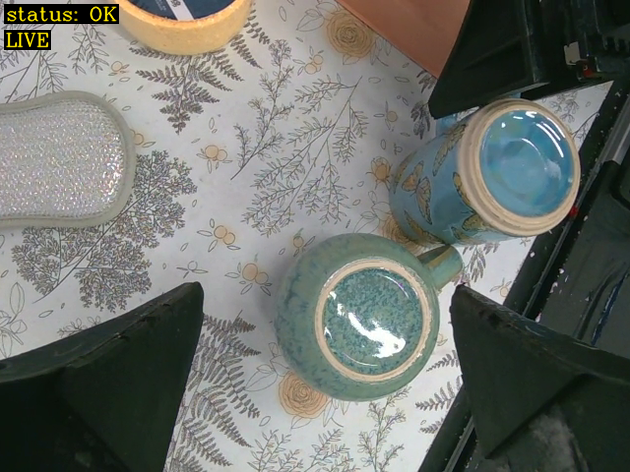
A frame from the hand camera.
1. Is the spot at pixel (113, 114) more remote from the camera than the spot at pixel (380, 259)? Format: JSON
{"value": true}
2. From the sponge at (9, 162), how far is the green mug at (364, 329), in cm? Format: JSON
{"value_cm": 25.1}
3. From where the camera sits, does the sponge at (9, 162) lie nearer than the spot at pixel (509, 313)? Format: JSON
{"value": false}
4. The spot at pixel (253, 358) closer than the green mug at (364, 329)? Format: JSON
{"value": false}
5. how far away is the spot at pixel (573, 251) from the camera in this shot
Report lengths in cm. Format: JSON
{"value_cm": 37.6}
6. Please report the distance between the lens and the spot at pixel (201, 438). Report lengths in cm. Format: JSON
{"value_cm": 30.1}
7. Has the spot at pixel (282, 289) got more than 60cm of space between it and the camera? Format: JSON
{"value": false}
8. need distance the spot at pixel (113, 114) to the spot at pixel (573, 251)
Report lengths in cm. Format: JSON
{"value_cm": 39.5}
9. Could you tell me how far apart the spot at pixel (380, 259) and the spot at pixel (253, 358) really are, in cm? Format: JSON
{"value_cm": 13.0}
